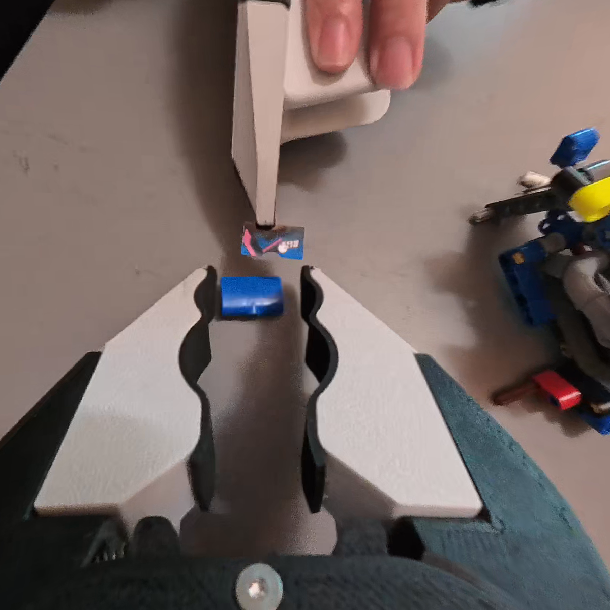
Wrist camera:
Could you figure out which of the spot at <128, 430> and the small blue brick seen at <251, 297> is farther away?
the small blue brick seen at <251, 297>
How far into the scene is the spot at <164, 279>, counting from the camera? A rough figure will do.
16cm
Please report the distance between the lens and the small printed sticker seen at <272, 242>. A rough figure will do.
14cm
